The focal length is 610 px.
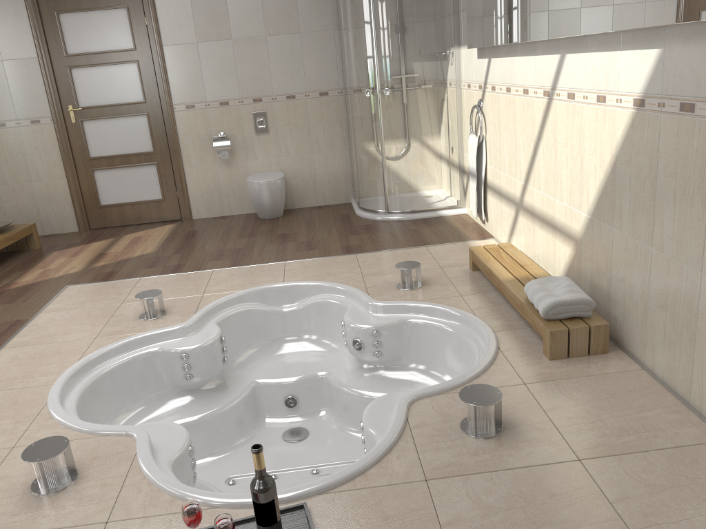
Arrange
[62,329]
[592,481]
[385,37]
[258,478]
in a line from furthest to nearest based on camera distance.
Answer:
[385,37], [62,329], [592,481], [258,478]

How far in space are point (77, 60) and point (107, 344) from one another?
329cm

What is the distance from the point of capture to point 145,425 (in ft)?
8.17

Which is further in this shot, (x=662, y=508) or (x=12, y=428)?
(x=12, y=428)

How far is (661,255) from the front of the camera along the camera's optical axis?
2279 mm

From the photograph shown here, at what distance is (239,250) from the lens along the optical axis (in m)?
4.67

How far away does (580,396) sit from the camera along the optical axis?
2320 millimetres

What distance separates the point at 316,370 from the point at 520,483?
1818mm

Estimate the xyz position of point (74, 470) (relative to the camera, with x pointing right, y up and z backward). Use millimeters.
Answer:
(-974, -720, -2140)

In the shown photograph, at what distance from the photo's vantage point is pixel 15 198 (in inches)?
222

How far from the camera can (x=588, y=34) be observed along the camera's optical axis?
2654mm

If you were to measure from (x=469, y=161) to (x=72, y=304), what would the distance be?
292 centimetres

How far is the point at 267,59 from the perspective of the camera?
547cm

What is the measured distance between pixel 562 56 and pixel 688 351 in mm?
1529

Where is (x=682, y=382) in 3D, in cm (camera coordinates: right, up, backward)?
(120, -43, -223)

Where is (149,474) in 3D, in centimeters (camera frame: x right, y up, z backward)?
(-69, -71, -207)

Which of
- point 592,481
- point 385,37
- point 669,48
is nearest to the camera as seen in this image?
point 592,481

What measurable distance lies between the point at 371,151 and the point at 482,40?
1435 millimetres

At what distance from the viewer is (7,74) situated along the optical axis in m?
5.32

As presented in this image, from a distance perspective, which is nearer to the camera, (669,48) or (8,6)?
(669,48)

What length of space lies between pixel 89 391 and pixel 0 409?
383 mm

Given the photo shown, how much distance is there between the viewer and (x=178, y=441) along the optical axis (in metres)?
2.36

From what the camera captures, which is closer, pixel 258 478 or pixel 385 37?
pixel 258 478
